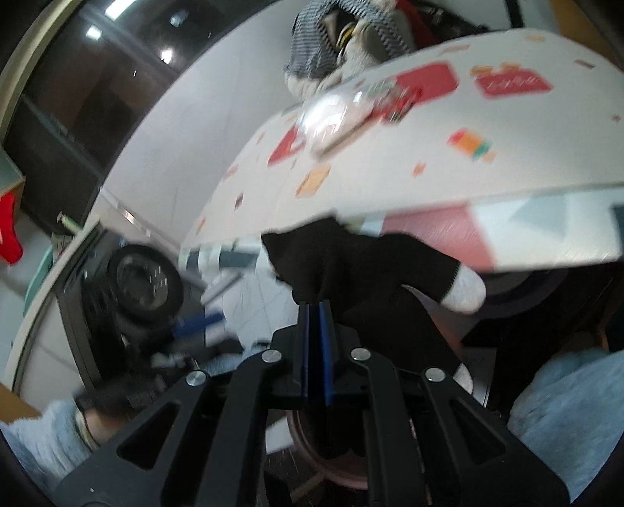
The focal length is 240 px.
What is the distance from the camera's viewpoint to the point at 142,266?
1128 mm

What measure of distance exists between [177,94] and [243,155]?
2.441 ft

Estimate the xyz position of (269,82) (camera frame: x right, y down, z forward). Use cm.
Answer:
(-21.9, -85.7, 99.8)

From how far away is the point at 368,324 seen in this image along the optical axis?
13.6cm

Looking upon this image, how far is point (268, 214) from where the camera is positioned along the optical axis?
0.32m

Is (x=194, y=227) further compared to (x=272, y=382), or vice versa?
(x=194, y=227)

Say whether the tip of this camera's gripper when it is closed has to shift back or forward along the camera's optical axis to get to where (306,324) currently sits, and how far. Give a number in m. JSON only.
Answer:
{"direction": "back", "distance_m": 0.028}

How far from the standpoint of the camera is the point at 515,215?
0.11 m

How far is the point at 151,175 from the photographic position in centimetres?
105.2

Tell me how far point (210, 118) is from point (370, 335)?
1265mm

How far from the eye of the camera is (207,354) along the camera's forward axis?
159 millimetres

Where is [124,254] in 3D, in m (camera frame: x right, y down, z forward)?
(-1.024, 0.027, 1.019)

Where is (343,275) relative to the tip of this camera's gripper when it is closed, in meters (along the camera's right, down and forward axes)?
(0.018, -0.020, 0.022)

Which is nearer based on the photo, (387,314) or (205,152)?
(387,314)

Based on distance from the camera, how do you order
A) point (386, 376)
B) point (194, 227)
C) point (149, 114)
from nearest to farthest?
point (386, 376)
point (194, 227)
point (149, 114)

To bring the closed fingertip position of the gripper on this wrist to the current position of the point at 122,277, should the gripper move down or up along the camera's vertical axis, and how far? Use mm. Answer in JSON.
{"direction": "down", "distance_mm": 116}

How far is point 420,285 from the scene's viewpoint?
12.5 centimetres

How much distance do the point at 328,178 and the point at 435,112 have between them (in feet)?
0.49

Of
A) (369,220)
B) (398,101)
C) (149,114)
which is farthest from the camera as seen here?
(149,114)

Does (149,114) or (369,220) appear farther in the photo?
(149,114)

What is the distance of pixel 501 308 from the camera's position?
31.7 cm

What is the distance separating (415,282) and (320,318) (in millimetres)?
60

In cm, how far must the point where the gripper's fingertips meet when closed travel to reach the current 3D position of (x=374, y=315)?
3.7

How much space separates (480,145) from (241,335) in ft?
3.63

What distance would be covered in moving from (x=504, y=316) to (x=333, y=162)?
388 mm

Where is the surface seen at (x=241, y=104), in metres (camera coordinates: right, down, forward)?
(-0.363, -0.740, 1.025)

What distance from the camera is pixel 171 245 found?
1299 mm
